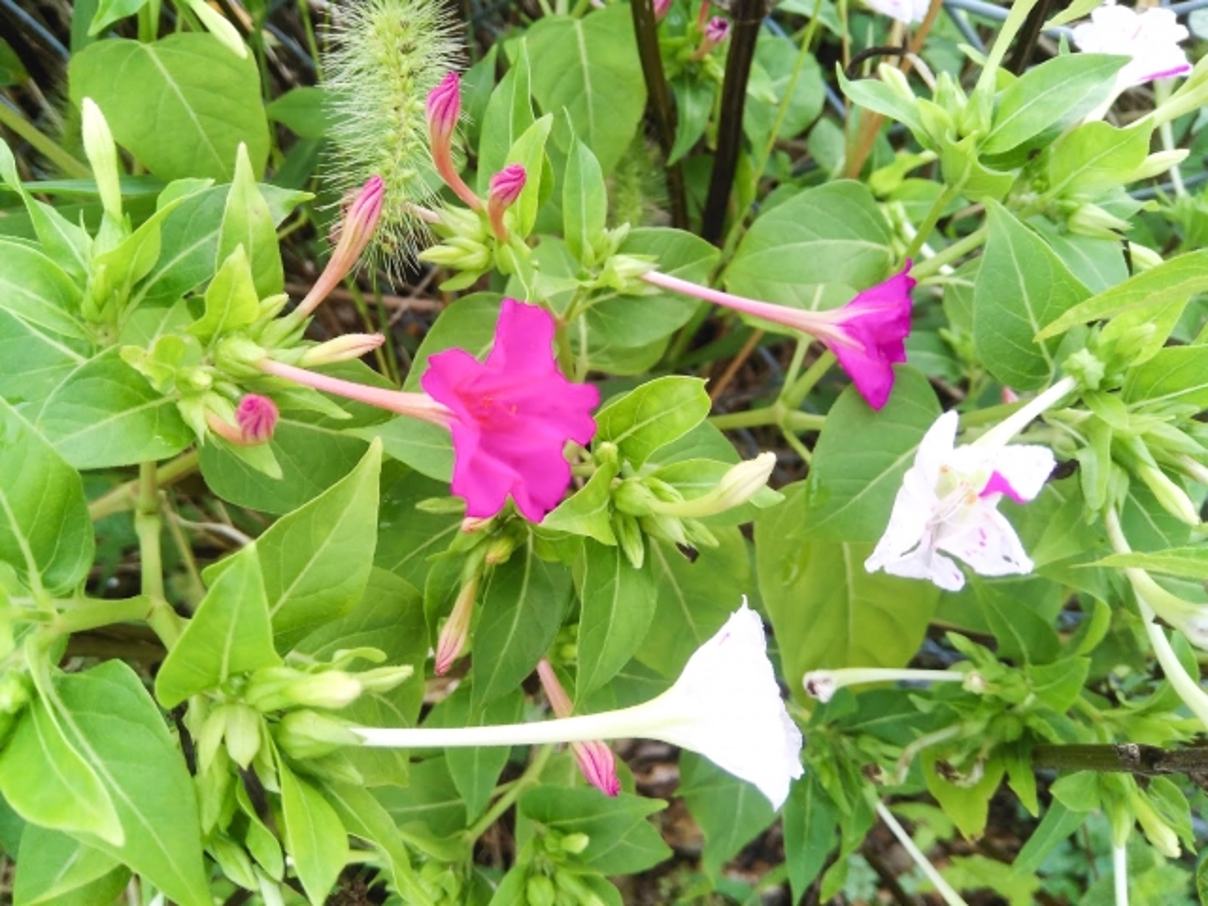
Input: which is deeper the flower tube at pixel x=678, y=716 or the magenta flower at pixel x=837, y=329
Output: The magenta flower
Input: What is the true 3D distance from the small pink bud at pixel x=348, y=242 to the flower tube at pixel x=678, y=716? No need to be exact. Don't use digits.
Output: Sixty-eight millimetres
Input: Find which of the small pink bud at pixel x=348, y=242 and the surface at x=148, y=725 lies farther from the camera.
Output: The small pink bud at pixel x=348, y=242
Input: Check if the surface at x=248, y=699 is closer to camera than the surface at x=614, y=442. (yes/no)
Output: Yes
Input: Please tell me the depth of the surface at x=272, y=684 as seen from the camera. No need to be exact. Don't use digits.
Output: One hundred forty-three millimetres
